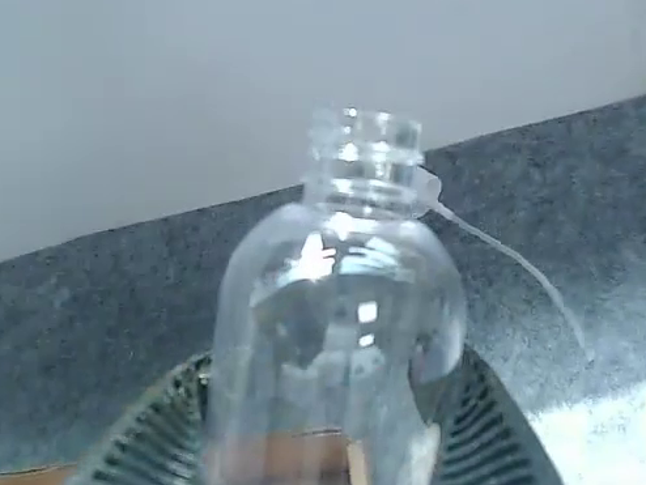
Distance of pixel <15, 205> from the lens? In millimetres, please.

About 296 millimetres

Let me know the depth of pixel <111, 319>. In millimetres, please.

About 297 millimetres

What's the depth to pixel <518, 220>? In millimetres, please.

About 279 millimetres

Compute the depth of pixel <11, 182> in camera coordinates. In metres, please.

About 0.283 metres

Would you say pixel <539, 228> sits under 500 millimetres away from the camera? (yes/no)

Yes

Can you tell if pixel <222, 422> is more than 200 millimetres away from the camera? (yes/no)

No

